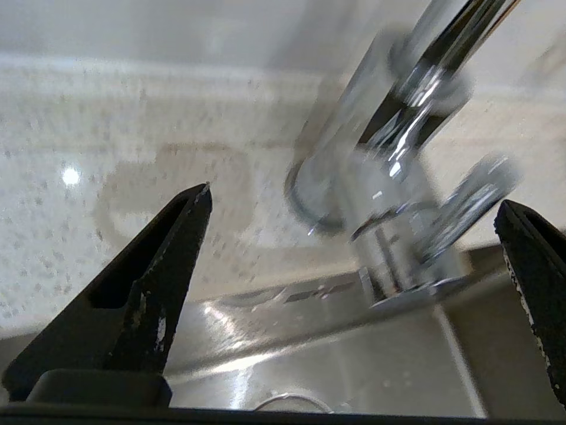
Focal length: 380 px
### Camera-to-pixel x=21, y=175 range, in cm? Answer in JSON.
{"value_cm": 21}

### For pixel x=558, y=108 and pixel x=410, y=72, how much farther from the camera is the first, in cm? Answer in JSON.
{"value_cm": 18}

### Pixel x=79, y=157 vs pixel x=92, y=18: is the first one farther from the camera? Answer in JSON.
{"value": true}

### Which would the camera see as farther away: pixel x=186, y=139 or the tap located at x=407, y=118? Answer in JSON.
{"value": "pixel x=186, y=139"}

### Where along the depth axis is pixel x=318, y=118, counting from the camera, in cm? Answer in JSON.
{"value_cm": 25}

